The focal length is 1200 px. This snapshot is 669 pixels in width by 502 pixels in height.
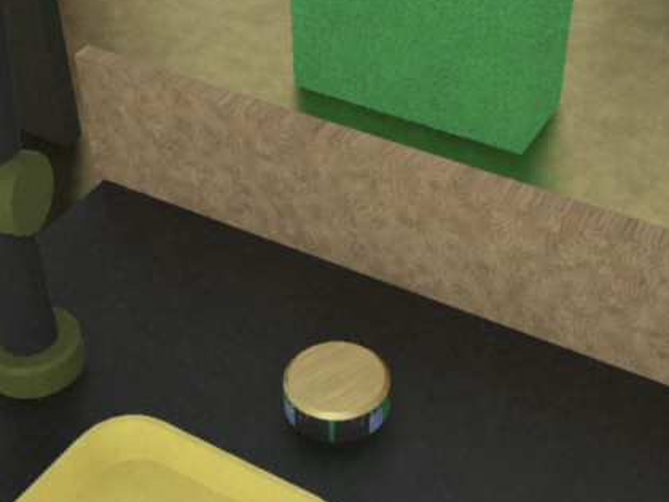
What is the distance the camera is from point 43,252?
3.681 ft

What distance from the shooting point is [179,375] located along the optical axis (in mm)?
1000

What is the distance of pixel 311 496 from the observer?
843 mm

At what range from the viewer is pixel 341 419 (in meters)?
0.918

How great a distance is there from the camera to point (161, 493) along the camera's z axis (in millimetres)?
903

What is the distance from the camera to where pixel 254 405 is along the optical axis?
38.29 inches

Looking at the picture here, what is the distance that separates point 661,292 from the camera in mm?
931
